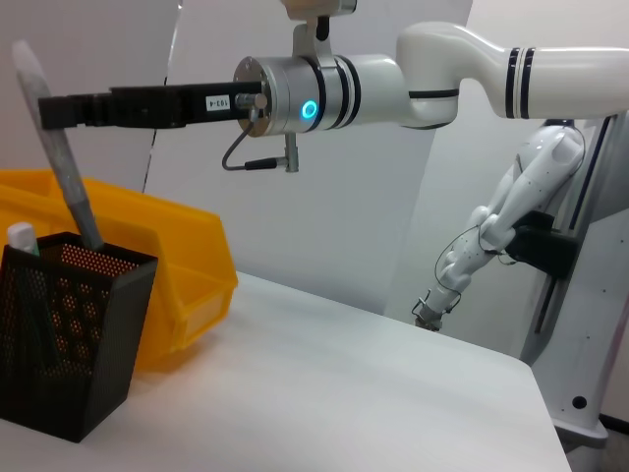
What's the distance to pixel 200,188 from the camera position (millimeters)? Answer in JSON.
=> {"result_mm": 904}
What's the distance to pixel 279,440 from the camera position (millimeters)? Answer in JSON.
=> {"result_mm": 441}
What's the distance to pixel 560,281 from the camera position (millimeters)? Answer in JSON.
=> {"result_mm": 1998}
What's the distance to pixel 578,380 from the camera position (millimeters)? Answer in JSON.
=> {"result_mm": 1979}
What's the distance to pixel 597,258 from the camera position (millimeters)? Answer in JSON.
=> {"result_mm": 1918}
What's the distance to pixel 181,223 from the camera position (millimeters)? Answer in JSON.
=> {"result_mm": 588}
